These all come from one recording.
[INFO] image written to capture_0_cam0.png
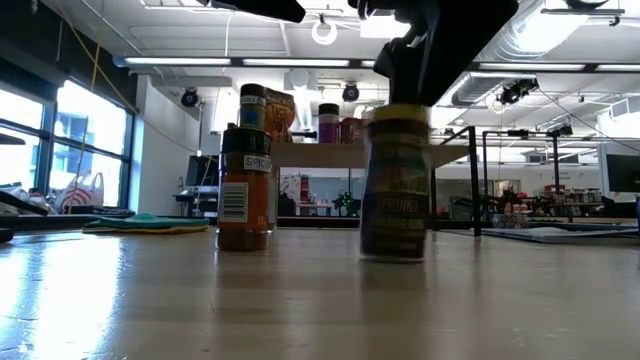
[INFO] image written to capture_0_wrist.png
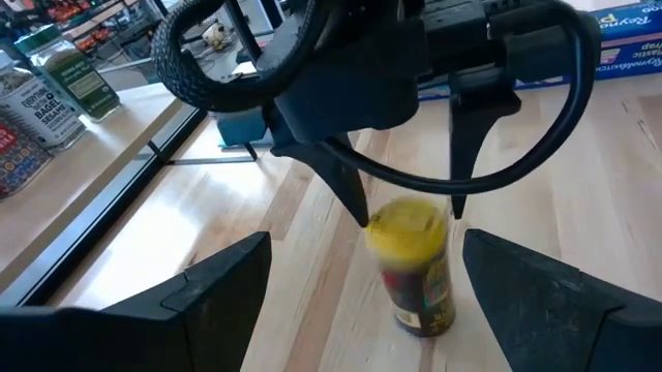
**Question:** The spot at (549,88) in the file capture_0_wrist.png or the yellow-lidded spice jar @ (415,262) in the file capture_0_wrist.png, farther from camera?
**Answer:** the spot at (549,88) in the file capture_0_wrist.png

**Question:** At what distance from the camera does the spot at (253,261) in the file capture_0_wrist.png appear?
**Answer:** 92 millimeters

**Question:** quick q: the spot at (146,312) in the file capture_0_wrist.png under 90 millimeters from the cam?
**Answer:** yes

